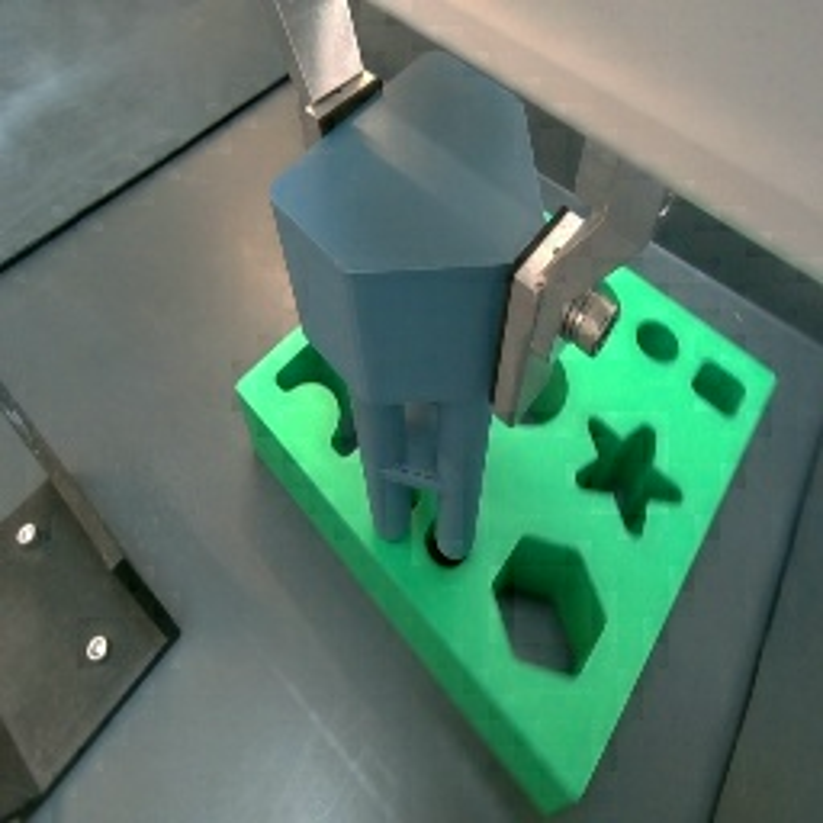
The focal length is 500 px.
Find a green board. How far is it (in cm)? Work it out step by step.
Pixel: (596, 512)
Edge pixels: (383, 607), (720, 339)
Size in pixels = √((720 − 383)² + (607 − 339)²) = 431 px
Real size ≈ 23.7 cm
Distance from the camera = focal length × real size ÷ size in pixels = 500 × 23.7 ÷ 431 = 27.5 cm
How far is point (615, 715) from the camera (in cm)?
21.0
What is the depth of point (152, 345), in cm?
35.9
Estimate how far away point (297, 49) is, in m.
0.125
